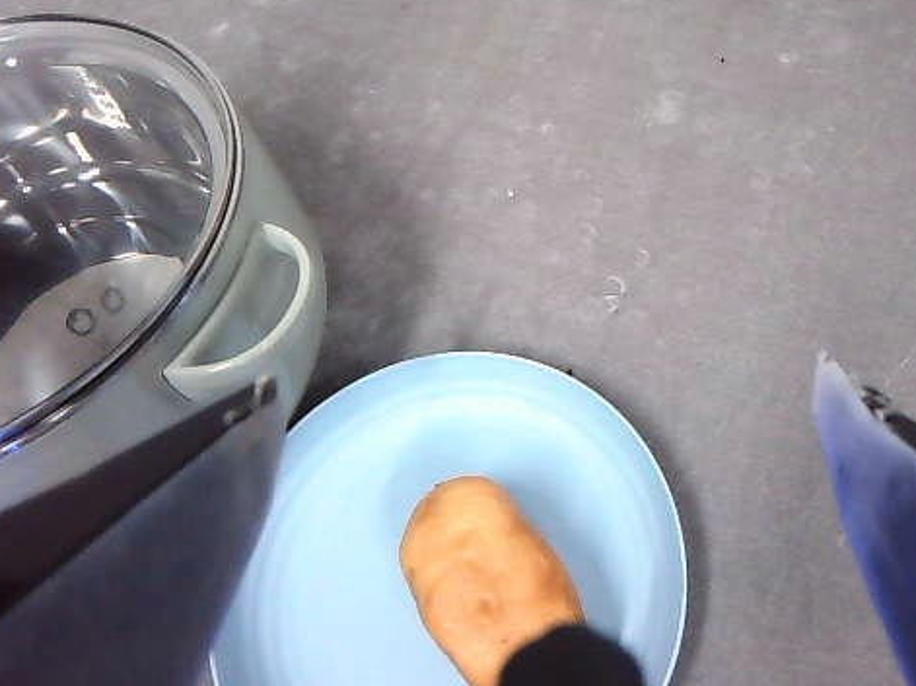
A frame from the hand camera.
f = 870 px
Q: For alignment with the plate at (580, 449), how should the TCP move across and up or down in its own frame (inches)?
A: right by 0.5 inches and down by 6.7 inches
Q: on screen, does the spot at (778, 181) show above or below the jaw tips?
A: above
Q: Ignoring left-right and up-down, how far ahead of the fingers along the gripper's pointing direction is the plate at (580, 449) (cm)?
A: about 22.8 centimeters
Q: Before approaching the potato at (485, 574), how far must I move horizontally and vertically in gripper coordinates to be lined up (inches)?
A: left by 1.0 inches and down by 6.6 inches
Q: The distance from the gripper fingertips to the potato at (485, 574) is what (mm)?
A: about 225 millimeters
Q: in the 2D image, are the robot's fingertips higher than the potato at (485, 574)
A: yes
